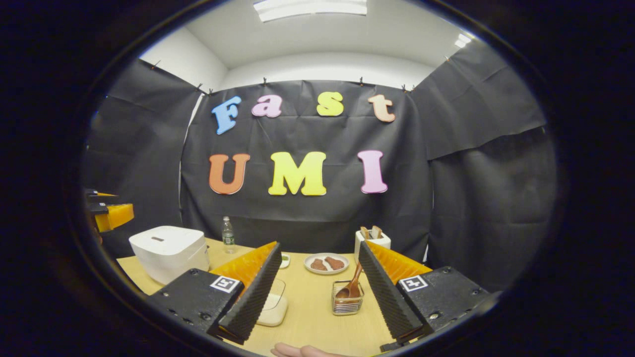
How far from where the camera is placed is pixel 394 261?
0.319ft

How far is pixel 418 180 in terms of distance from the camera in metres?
0.885

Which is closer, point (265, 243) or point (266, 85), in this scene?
point (265, 243)

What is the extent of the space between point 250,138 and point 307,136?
39.1 centimetres

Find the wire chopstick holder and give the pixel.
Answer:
[347,303]

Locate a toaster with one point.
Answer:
(372, 241)

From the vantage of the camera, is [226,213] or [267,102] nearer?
[226,213]

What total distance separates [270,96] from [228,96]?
0.391 metres

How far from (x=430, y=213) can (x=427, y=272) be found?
41.65 inches

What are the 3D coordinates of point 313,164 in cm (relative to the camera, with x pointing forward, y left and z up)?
(96.8, 2.3, 11.8)

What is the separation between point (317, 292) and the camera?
40.2cm

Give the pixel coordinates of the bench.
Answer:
[307,317]

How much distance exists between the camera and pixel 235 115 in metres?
0.981

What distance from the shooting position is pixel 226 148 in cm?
95.4

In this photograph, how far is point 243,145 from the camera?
96.7 cm

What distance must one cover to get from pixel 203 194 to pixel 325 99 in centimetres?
116.0

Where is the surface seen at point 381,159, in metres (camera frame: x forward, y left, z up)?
(0.920, -0.403, 0.155)

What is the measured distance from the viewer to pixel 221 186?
912 mm

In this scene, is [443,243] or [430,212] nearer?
[443,243]

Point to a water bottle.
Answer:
(227,234)

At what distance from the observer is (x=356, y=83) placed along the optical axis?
102.7 centimetres
